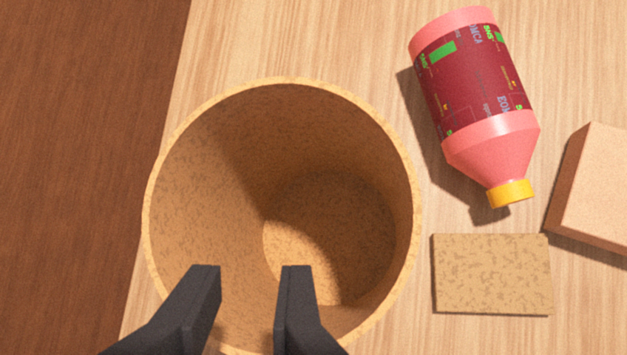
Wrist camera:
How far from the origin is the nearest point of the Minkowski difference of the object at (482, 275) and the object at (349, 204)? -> 25 millimetres
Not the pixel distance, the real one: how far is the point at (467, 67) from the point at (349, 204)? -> 140 millimetres
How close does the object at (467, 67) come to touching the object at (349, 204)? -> 50 millimetres
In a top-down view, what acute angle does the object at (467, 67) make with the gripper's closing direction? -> 75°
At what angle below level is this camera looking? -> 75°
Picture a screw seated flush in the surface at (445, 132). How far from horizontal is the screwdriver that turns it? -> 21°
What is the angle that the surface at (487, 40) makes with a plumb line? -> 67°
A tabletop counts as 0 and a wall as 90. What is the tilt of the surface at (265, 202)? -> 89°
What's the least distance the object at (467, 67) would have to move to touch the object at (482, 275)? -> 22 millimetres
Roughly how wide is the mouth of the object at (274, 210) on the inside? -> 115 millimetres
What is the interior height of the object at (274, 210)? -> 178 millimetres
